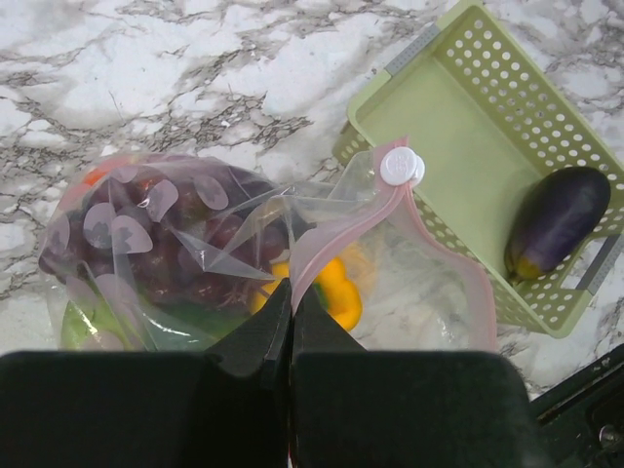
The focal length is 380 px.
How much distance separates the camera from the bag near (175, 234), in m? 0.212 meters
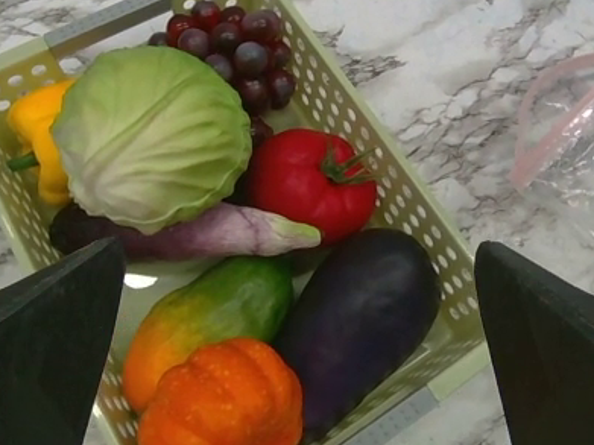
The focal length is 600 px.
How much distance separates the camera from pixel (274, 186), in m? 0.347 meters
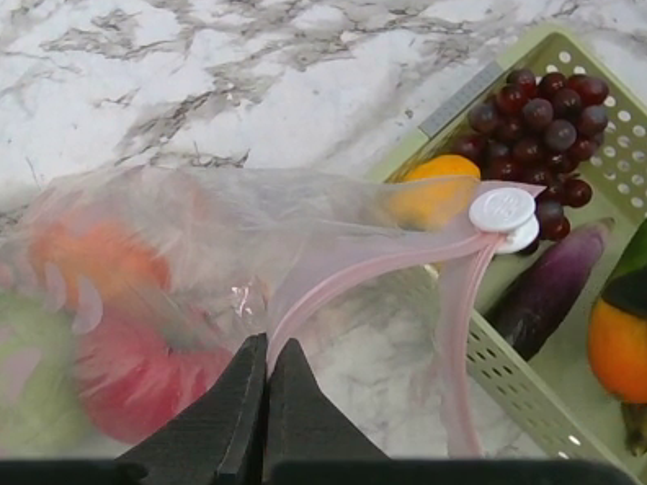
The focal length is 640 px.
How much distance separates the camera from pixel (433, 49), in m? 0.531 meters
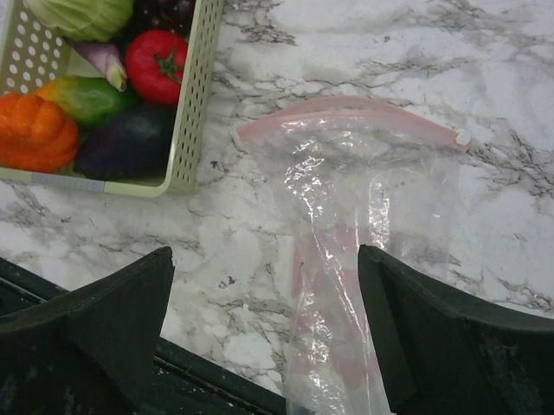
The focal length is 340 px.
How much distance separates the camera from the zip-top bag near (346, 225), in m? 0.375 meters
